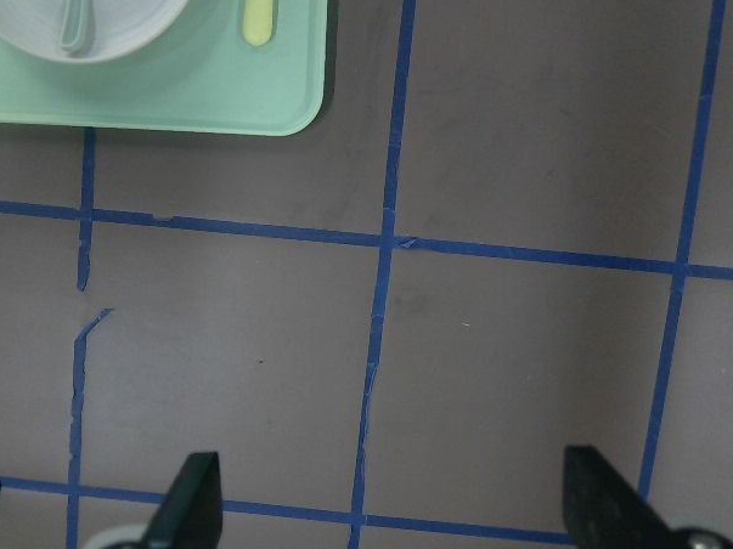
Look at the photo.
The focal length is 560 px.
Relative to the gripper, is the plate near [137, 3] on the left? Answer yes or no.

yes

I'd like the distance from the camera to the plate near [137, 3]. [cm]

43.6

Which way, up or down in the wrist camera picture, should the jaws move so they point straight at the plate near [137, 3]?

up

